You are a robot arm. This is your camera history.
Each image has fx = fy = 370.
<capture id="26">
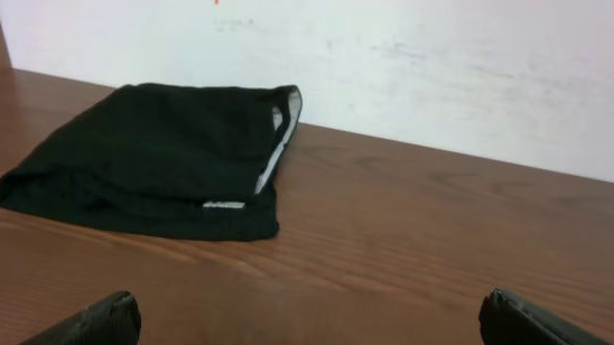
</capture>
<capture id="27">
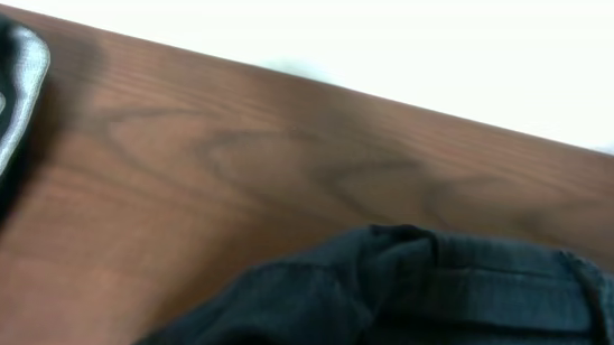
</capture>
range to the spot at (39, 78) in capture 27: 23.7cm
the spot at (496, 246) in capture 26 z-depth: 40.5cm
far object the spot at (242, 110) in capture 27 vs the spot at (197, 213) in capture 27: the spot at (242, 110) in capture 27
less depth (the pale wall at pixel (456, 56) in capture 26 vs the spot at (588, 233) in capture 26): the spot at (588, 233) in capture 26
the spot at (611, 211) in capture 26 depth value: 52.2cm
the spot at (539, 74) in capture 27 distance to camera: 30.3cm
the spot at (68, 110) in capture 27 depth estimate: 29.9cm
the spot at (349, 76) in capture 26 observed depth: 56.8cm
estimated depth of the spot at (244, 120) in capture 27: 32.9cm
